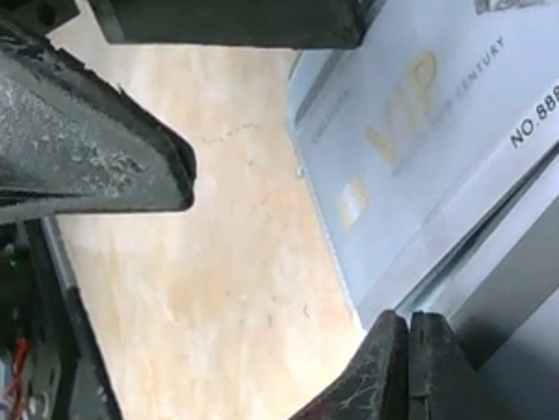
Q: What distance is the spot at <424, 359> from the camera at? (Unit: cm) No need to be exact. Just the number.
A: 12
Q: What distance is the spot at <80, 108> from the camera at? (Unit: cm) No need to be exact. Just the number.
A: 13
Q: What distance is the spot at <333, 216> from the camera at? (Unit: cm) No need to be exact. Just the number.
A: 18
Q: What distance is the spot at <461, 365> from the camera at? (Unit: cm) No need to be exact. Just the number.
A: 11
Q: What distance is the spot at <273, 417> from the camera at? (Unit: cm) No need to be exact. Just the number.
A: 23
